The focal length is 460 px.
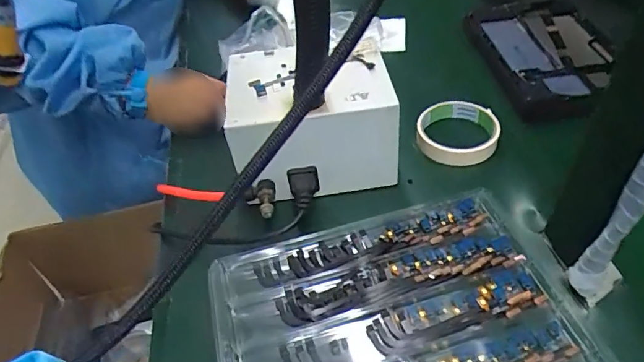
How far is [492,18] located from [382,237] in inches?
16.36

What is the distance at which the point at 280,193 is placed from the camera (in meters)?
0.475

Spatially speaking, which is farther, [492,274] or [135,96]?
[135,96]

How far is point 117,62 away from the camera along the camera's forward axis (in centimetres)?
56.5

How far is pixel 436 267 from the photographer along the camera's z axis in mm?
392

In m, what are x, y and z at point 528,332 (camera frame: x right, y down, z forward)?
(0.158, 0.116, 0.349)

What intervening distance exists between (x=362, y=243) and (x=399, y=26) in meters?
0.413

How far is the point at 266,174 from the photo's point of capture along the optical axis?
18.08 inches

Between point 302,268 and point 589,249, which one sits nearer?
point 589,249

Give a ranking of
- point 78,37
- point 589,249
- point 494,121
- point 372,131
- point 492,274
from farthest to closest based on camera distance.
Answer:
point 78,37
point 494,121
point 372,131
point 492,274
point 589,249

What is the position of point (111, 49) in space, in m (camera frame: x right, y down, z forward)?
(-0.256, -0.161, 0.561)

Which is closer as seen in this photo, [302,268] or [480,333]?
[480,333]

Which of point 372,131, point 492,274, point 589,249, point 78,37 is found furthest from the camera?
point 78,37

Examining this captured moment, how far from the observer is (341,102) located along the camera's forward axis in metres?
0.402

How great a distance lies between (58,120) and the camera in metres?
0.680

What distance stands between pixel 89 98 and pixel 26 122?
0.718ft

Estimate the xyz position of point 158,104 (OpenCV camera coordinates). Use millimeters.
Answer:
(-210, -99, 592)

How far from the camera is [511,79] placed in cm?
57.2

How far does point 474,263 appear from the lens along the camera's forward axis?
1.284 ft

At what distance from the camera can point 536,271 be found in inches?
14.93

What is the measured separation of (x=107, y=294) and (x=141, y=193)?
7.78 inches

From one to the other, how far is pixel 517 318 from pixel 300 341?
0.558ft

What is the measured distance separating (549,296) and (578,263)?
0.035 m
